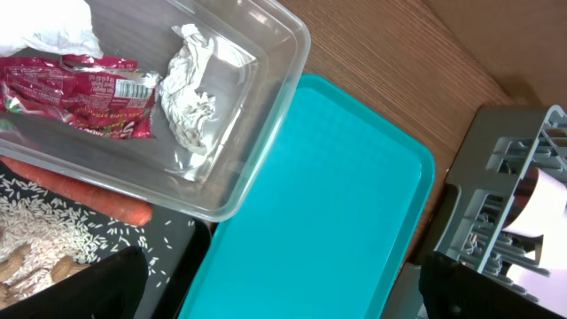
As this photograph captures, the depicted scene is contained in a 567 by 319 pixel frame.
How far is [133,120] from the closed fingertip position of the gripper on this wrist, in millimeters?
206

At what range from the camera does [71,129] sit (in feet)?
0.878

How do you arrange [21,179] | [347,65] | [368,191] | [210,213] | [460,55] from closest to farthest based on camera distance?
[210,213] < [21,179] < [347,65] < [368,191] < [460,55]

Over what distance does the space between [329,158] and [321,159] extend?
1.3 centimetres

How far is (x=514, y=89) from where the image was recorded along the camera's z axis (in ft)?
1.717

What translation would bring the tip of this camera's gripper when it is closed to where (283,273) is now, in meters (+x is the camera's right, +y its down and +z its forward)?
(0.000, 0.116, 0.287)

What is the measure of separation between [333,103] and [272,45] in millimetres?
124

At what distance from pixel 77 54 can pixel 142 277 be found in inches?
9.27

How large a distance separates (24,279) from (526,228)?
641 mm

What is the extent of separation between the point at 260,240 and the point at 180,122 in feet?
0.575

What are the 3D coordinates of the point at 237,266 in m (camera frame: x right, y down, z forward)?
(-0.057, 0.130, 0.353)

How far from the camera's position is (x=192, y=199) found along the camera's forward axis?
29.9 centimetres

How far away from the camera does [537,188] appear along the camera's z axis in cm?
42.6

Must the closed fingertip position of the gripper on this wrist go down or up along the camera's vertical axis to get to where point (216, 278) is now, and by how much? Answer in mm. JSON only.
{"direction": "down", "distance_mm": 108}

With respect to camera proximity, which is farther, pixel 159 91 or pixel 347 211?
pixel 347 211

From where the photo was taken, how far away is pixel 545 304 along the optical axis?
0.519 meters

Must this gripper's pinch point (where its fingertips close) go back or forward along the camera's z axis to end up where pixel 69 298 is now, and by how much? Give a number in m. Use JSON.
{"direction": "back", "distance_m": 0.033}

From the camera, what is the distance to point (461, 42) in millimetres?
479

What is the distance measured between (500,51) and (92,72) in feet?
1.863

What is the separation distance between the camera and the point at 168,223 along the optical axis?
0.313 m

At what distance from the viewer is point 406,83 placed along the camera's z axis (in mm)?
439

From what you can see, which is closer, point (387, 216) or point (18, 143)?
point (18, 143)

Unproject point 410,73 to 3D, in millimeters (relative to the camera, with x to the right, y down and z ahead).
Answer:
(194, -133, 441)

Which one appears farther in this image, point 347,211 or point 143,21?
point 347,211

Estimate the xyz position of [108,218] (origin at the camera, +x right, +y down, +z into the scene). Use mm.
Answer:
(-177, 58, 287)

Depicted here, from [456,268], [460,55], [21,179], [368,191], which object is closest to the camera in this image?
[456,268]

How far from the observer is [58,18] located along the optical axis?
0.779 feet
